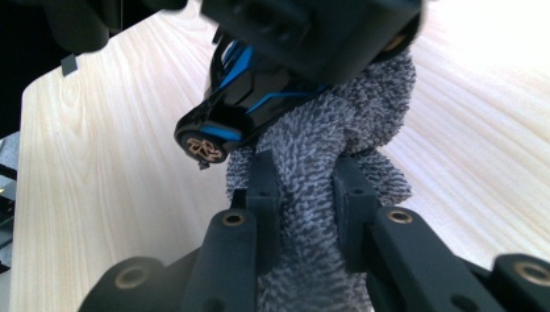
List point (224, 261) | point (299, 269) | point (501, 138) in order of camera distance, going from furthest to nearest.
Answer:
point (501, 138) > point (299, 269) > point (224, 261)

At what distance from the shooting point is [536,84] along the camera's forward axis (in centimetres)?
20.1

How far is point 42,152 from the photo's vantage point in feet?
0.981

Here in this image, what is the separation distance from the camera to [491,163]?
0.589 ft

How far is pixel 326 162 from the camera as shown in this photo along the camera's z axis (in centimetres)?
8.9

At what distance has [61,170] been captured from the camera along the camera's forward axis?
0.904 feet

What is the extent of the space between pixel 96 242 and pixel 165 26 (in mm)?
293

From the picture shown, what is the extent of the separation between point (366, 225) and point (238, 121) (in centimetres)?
6.2

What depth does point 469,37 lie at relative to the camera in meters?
0.241

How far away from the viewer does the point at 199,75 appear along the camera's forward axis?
0.304m

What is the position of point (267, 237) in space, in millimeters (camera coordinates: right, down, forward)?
(-2, 22, 78)

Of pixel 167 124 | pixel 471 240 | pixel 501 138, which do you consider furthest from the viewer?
pixel 167 124

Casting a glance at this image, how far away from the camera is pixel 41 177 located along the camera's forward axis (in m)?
0.278

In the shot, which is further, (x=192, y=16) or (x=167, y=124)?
(x=192, y=16)

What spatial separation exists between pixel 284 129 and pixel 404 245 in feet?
0.161

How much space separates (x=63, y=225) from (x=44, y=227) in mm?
21

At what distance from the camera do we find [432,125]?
0.669 ft

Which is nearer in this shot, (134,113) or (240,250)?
(240,250)

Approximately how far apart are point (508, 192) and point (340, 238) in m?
0.147

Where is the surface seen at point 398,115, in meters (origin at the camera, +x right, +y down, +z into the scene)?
(0.041, -0.014, 0.096)

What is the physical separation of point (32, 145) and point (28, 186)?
6.0cm

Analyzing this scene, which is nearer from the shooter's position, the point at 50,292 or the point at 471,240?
the point at 471,240

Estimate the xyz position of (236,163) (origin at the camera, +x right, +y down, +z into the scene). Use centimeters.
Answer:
(-1.7, 0.3, 12.4)
